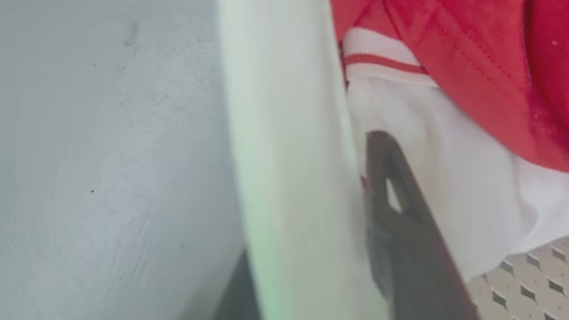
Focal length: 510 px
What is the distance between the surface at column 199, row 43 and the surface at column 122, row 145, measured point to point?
Around 10.1 centimeters
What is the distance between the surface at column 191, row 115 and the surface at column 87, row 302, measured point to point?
Around 18.0 centimeters
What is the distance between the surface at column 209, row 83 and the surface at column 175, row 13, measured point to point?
Around 6.0 centimeters
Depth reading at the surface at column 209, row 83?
Around 41.6 centimeters
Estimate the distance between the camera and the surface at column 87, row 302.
Around 45.4 centimeters
